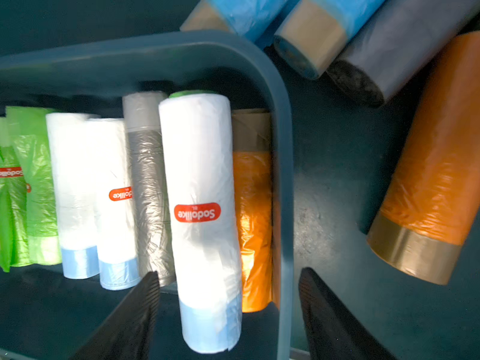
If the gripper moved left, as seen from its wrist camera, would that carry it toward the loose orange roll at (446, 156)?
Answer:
no
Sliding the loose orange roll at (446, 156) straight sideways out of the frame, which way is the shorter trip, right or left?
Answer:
right
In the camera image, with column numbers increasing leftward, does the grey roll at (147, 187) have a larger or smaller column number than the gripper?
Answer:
larger
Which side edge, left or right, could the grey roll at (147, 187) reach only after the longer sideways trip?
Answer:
right
